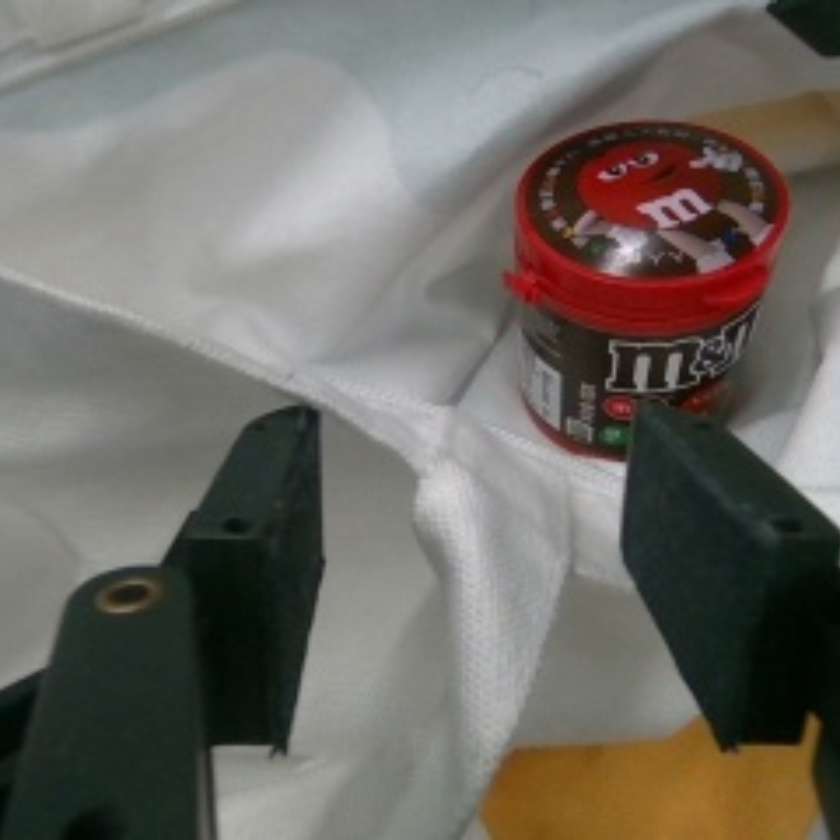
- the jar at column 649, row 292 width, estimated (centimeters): 5.7
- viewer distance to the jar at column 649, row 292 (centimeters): 16.8
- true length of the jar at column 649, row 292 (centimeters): 8.9
